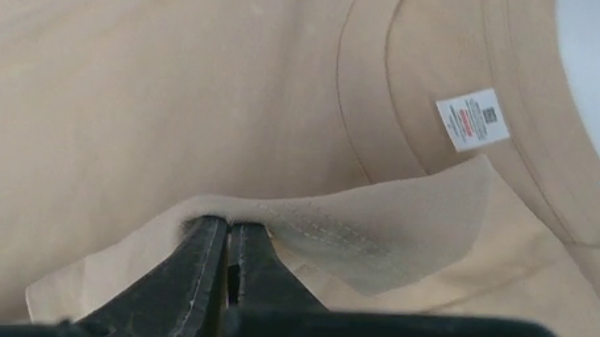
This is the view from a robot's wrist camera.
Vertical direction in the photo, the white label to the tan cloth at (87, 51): up.
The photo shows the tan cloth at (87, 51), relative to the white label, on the left.
